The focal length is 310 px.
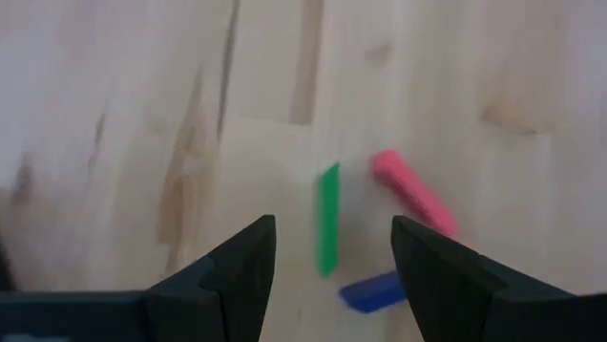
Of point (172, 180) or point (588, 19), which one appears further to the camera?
point (588, 19)

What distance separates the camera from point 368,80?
159 millimetres

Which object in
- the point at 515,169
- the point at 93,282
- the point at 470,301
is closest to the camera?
the point at 470,301

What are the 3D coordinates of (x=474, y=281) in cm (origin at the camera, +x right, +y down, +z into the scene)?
(3.4, 2.2, 6.1)

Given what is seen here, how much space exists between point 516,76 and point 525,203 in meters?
0.069

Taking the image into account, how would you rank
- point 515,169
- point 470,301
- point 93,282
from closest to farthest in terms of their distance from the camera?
point 470,301 → point 93,282 → point 515,169

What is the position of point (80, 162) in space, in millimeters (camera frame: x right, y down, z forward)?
(-103, -4, 142)

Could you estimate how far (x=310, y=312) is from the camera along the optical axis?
0.144 m

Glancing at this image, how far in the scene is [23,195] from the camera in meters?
0.139

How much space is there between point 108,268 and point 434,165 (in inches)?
6.43

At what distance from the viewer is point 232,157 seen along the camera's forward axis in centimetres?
14.9

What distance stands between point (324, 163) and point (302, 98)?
0.113 ft

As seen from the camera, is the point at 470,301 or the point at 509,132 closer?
the point at 470,301

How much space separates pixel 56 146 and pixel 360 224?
5.78 inches

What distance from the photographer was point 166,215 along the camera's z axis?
5.64 inches

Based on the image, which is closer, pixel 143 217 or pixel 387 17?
pixel 143 217

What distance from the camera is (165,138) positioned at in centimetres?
14.7

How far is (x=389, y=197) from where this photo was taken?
153mm

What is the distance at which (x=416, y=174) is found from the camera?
0.511 feet

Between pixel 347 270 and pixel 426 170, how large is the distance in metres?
0.064

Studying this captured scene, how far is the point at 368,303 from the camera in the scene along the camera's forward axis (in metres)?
0.130

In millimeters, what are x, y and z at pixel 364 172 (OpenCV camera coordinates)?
(30, 1, 154)
